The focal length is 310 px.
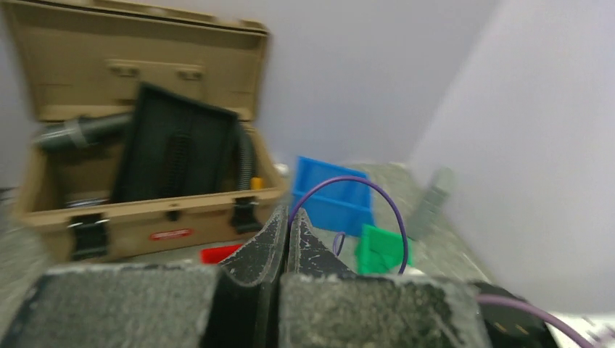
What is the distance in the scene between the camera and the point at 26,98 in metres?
0.559

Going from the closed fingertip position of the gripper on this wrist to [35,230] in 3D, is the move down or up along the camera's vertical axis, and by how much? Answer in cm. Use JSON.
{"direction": "down", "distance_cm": 6.3}

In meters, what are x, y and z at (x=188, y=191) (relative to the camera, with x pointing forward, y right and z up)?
(0.688, -0.261, -0.035)

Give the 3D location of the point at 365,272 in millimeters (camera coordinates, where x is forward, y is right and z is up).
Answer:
(714, 135, -220)

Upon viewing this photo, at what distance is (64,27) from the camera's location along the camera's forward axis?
1.753 feet

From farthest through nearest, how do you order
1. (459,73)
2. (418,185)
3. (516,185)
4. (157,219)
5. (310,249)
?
(418,185) > (459,73) > (516,185) > (157,219) > (310,249)

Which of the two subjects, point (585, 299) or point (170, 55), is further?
point (585, 299)

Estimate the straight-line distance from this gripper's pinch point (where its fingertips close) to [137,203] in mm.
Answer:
468

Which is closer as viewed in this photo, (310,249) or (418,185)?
(310,249)

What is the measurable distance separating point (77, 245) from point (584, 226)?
1.016m

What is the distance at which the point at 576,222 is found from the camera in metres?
0.722

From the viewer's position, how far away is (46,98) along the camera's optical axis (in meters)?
0.595

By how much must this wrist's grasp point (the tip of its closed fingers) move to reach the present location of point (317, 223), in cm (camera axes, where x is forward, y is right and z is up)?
(67.0, 3.4, -10.7)

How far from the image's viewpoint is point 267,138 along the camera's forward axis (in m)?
0.891

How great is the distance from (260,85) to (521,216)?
76.0 cm

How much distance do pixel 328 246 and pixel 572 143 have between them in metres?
0.622

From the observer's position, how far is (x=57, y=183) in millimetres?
621

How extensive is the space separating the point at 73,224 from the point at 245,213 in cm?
27.8

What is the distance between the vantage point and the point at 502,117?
33.83 inches

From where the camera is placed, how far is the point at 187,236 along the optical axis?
0.647 m

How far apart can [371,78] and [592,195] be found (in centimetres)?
58.3

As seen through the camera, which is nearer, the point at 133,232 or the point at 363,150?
the point at 133,232

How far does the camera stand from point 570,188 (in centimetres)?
72.9

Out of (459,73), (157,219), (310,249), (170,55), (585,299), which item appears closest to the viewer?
(310,249)

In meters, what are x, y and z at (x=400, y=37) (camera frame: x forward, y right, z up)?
(0.807, 0.244, 0.359)

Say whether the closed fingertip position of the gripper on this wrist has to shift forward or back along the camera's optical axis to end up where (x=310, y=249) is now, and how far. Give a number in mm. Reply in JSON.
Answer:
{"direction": "back", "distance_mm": 57}

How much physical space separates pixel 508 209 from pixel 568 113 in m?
0.281
